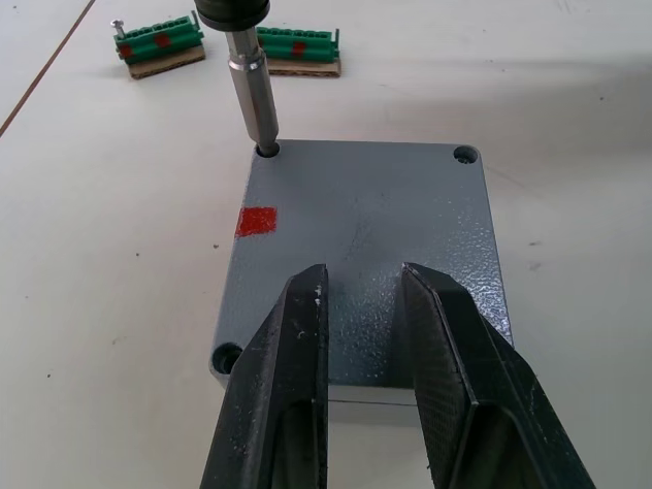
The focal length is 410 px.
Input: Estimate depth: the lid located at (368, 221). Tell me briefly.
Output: It's roughly 11.5 centimetres from the lens.
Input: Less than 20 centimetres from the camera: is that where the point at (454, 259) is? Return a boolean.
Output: true
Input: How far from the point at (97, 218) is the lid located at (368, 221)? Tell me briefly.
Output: roughly 13.9 centimetres
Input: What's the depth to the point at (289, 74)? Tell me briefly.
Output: About 23.3 centimetres.
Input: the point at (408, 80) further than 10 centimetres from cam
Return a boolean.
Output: true
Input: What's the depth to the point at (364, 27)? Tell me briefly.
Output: Estimated at 25.7 centimetres.
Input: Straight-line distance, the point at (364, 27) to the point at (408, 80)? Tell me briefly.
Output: Straight line: 5.7 centimetres.
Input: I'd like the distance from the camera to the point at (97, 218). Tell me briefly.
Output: Roughly 18.7 centimetres from the viewpoint.
